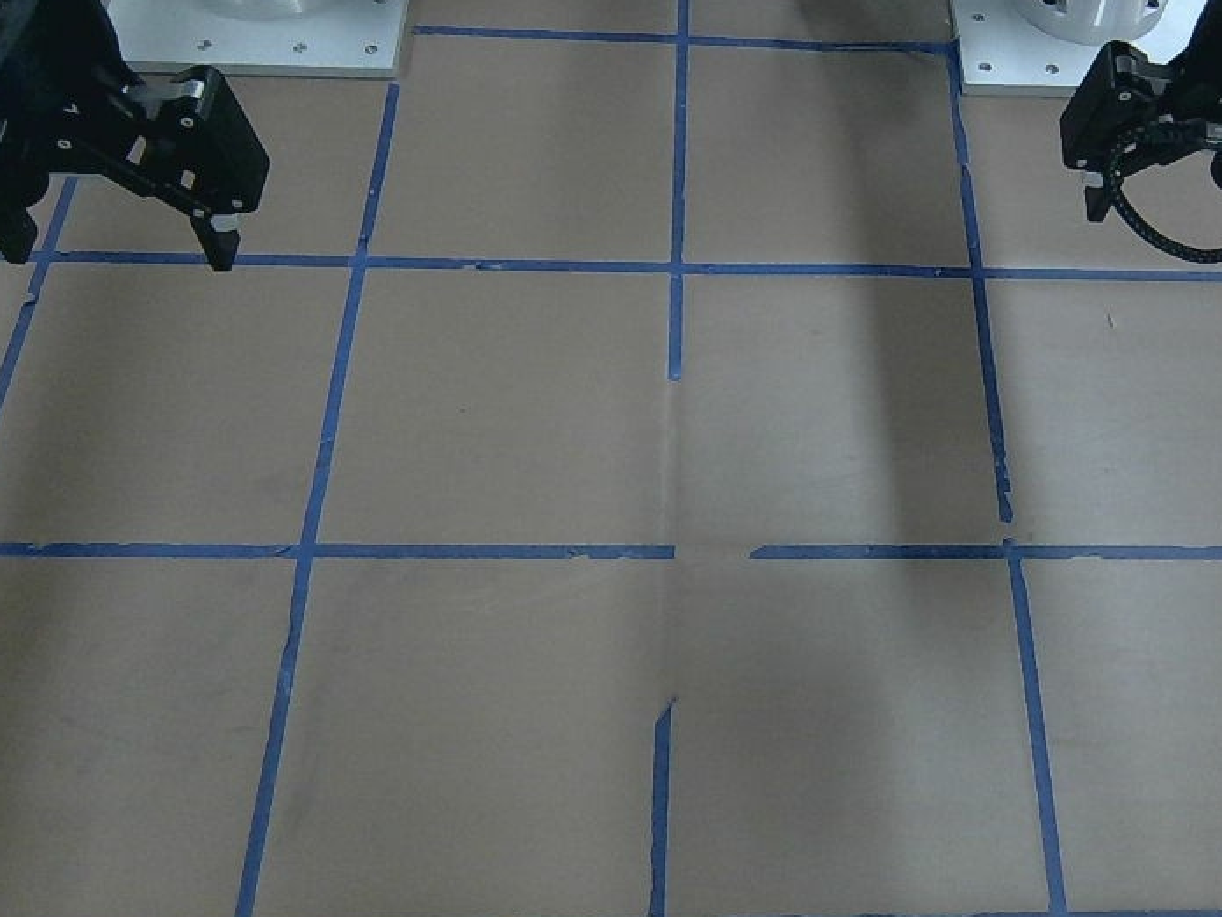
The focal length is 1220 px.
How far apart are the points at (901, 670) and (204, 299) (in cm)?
59.5
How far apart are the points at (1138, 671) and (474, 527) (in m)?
0.47
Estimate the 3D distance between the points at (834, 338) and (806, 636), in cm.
23.7
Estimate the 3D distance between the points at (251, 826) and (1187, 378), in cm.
72.3
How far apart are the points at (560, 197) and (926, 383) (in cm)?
33.3
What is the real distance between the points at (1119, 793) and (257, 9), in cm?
92.5
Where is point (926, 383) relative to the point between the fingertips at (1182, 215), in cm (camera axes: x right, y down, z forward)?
-9.0, 8.9, 31.3
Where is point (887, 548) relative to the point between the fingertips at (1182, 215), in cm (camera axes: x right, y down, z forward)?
-12.7, 20.5, 24.1
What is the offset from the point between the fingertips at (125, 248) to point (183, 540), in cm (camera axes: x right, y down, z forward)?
-10.5, 17.2, 27.5
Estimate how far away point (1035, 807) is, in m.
0.78
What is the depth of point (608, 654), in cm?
82.0
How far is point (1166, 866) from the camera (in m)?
0.76
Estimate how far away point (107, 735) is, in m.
0.77
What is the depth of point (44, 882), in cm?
72.8
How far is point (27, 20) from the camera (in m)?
0.42
